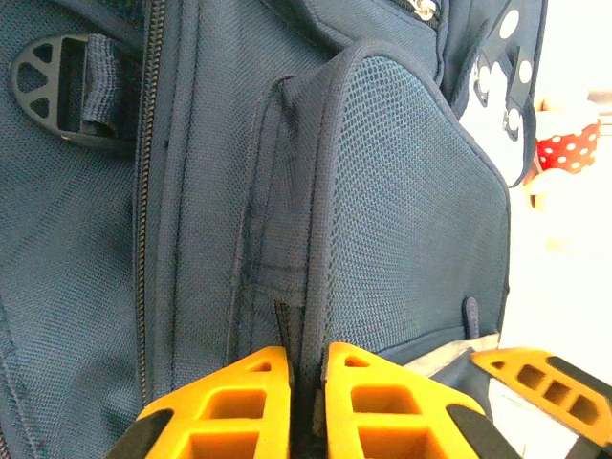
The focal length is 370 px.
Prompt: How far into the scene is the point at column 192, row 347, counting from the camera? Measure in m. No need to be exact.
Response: 0.12 meters

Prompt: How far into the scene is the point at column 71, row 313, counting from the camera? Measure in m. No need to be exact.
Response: 0.12 meters

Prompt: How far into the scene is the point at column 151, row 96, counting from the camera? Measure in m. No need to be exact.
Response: 0.11 meters

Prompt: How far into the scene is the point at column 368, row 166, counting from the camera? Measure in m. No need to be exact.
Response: 0.10 meters

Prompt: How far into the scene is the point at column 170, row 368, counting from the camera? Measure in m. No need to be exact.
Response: 0.12 meters

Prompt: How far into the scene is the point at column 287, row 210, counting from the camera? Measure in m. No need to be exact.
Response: 0.09 meters

